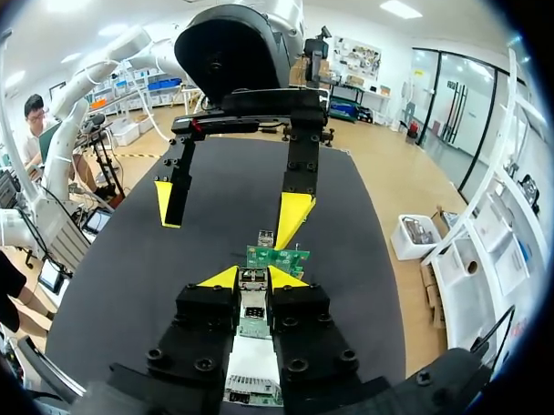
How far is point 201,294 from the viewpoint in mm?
76

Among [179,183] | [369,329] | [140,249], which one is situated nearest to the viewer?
[179,183]

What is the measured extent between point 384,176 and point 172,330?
2.41 metres

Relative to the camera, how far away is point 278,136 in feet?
8.21

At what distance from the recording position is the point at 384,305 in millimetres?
285

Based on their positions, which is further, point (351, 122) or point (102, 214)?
point (351, 122)

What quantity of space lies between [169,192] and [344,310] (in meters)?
0.31

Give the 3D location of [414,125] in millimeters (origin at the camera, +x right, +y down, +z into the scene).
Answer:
(2978, -1684, 3060)

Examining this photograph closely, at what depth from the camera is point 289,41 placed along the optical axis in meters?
0.14

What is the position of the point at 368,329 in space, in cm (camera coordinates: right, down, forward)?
(16.0, 20.9, 25.3)

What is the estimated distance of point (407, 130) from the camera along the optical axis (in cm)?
318.8

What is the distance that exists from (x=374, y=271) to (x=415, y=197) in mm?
2023

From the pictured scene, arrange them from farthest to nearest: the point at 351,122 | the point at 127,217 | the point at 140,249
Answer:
the point at 351,122, the point at 127,217, the point at 140,249

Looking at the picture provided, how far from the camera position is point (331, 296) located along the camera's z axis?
0.30 metres

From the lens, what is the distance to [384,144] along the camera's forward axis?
2740 millimetres

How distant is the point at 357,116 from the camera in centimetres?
338.2

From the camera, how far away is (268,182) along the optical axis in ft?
1.68

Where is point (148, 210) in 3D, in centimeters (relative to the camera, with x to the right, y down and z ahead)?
(-30.8, 1.1, 39.3)

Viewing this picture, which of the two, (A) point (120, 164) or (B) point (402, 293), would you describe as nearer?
(B) point (402, 293)

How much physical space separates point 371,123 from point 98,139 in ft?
14.62

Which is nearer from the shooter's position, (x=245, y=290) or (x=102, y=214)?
(x=245, y=290)

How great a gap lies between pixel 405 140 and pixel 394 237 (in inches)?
115.28

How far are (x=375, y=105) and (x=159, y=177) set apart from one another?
4.61 meters
